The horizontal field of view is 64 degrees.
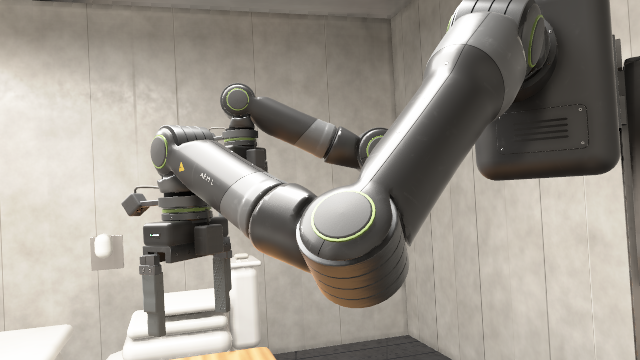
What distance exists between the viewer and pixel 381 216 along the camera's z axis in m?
0.438

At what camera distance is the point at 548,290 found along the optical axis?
2671 millimetres

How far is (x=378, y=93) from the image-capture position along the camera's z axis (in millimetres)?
4304

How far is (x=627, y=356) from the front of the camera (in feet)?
7.287

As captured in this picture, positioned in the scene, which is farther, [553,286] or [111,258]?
[111,258]

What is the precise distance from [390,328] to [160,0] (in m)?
3.145

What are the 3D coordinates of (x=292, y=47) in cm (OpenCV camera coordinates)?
(-22.2, -107.1, 410.4)

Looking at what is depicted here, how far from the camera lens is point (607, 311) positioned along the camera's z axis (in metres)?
2.313

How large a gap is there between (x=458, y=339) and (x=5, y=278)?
10.317 feet

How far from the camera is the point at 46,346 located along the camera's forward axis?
256.8 cm

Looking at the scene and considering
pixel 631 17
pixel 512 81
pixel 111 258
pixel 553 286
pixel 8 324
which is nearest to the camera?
pixel 512 81

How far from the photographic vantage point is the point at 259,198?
0.508 metres

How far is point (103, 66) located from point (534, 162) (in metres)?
3.613

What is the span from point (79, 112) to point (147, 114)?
0.461 metres

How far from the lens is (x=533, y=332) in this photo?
2.797m

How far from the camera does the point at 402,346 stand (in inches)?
157.06

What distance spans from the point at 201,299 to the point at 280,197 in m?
2.366

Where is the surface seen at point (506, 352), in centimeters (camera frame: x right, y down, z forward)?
(111.4, 103.1, 303.4)

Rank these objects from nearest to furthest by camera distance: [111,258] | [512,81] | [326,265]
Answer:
1. [326,265]
2. [512,81]
3. [111,258]

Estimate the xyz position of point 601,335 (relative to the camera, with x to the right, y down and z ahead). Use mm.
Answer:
(1304, 720, 2352)

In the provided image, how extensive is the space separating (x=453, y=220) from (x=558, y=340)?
1.110m

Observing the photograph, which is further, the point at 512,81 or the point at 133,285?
the point at 133,285

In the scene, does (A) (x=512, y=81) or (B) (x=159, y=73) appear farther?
(B) (x=159, y=73)
